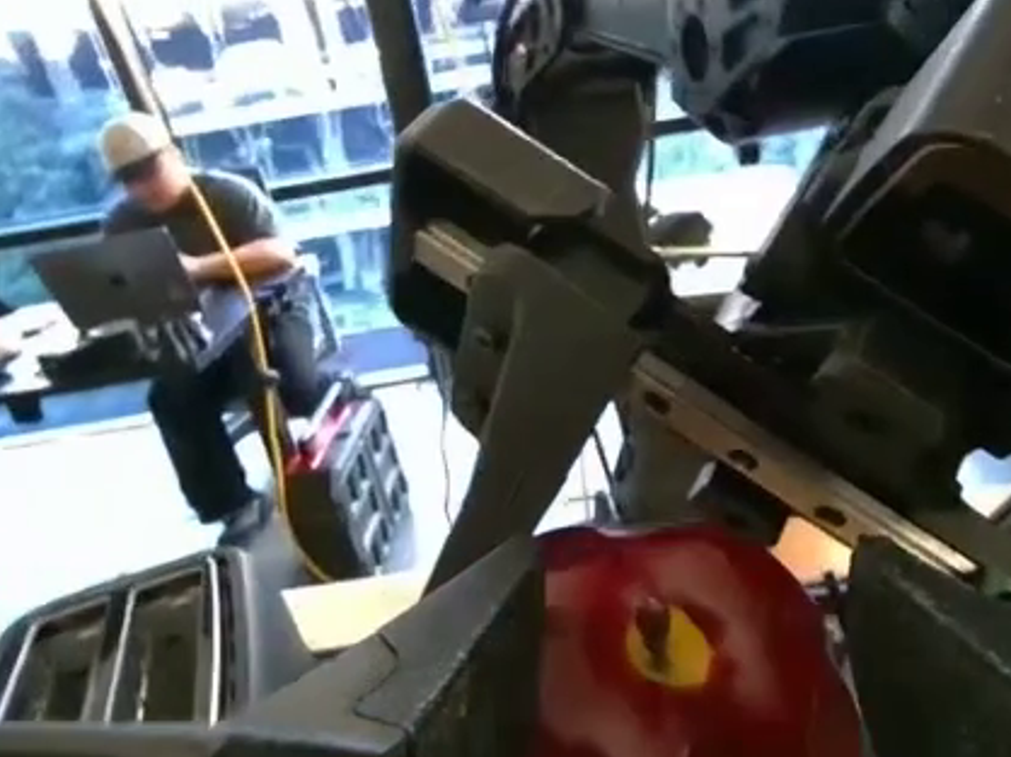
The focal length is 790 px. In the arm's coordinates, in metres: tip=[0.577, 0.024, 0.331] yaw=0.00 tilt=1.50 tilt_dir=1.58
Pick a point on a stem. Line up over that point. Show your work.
Stem: pixel (656, 632)
Spot straight below the gripper: (689, 589)
Offset right in the picture ≈ -0.005 m
Offset up in the picture ≈ -0.007 m
Picture right, in the arm's axes = (cos(yaw), sin(yaw)) = (cos(0.00), sin(0.00)) = (1.000, 0.000)
Picture up, in the arm's axes = (-sin(yaw), cos(yaw)) = (0.000, 1.000)
Move = offset right × picture right + offset up × picture up = -0.005 × (1.000, 0.000) + (-0.007) × (0.000, 1.000) = (-0.005, -0.007) m
Target = tip + move = (0.577, 0.024) + (-0.005, -0.007) = (0.572, 0.017) m
Distance to move = √((-0.005)² + (-0.007)²) = 0.009 m
Already lined up (within 0.02 m)? 0.009 < 0.02, so yes
